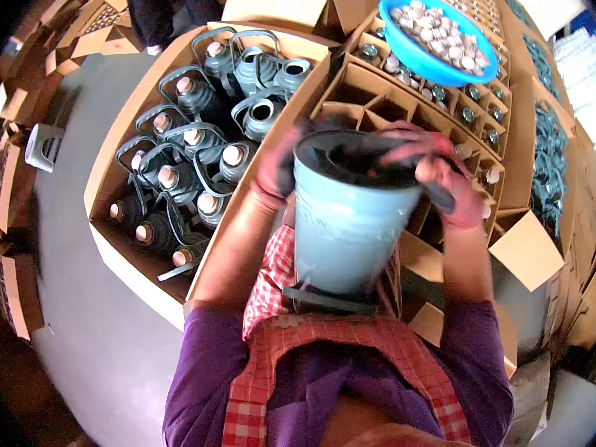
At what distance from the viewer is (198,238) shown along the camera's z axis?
54.5 cm

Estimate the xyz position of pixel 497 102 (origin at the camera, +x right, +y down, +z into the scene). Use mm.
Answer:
(674, -419, 478)

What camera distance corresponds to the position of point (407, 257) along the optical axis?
1.988 feet

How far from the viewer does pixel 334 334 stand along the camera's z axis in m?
0.230

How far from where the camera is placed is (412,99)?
517 mm

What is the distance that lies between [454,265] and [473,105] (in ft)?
1.941

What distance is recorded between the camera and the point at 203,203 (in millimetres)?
492

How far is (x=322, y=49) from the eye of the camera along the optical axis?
45.6 centimetres

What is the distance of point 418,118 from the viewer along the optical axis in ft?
1.789

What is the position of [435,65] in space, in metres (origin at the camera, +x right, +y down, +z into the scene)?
(0.352, -0.416, 0.416)

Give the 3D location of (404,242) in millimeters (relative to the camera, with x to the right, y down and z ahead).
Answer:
(292, 52, 589)

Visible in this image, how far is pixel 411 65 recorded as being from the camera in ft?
1.528

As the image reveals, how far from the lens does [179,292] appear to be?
44.8 cm
